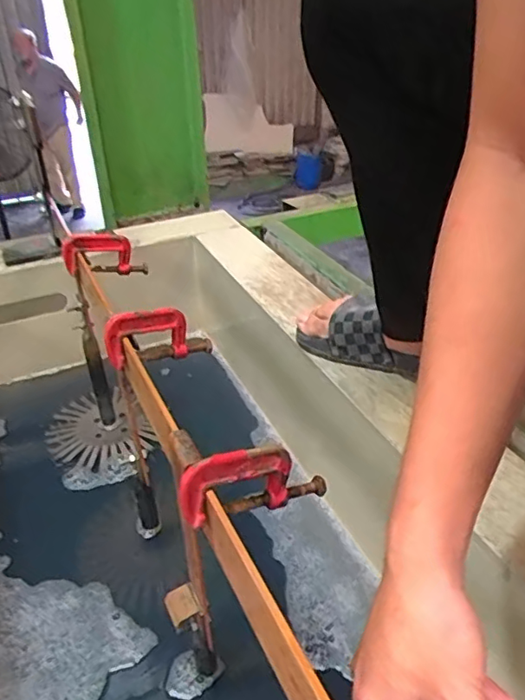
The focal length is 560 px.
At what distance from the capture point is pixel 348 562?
74.2 cm

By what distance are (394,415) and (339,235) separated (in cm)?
64.5

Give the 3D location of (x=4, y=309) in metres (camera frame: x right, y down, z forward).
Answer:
(-0.460, -0.072, 0.996)

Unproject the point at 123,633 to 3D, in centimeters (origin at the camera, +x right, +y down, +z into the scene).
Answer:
(-16.5, 33.6, 66.1)

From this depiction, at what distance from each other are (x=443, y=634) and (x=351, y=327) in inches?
17.88

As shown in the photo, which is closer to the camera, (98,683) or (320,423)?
(98,683)

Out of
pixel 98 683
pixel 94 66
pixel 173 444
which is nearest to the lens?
pixel 173 444

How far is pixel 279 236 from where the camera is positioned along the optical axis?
1.084m

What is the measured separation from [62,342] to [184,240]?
32.3cm

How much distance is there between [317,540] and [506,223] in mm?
586

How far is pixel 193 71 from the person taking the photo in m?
1.387

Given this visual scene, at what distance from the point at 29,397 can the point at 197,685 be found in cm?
66.4

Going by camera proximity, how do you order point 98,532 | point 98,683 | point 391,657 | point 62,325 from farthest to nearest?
point 62,325 > point 98,532 > point 98,683 > point 391,657

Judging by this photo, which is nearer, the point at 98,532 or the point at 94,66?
the point at 98,532

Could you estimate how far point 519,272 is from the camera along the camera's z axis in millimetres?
288

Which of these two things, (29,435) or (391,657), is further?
(29,435)

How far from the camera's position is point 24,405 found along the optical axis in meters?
1.081

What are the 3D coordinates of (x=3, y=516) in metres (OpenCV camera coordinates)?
(-0.372, 0.240, 0.803)

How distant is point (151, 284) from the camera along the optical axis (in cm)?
105.8

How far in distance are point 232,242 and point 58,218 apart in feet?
1.063

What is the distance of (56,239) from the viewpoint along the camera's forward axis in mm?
1018

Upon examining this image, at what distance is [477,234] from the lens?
29.5 cm

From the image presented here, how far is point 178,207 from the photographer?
148.7 cm
